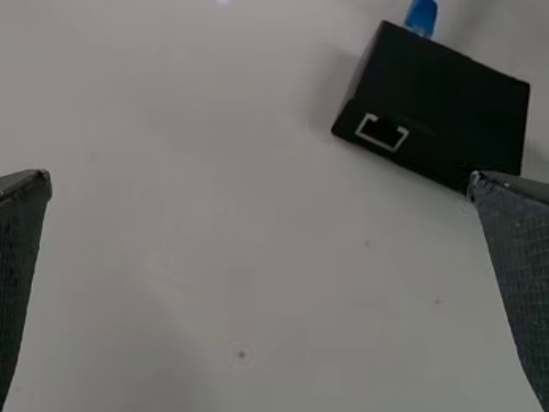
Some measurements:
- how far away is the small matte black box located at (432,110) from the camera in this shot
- About 197 mm
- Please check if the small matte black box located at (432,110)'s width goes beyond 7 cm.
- No
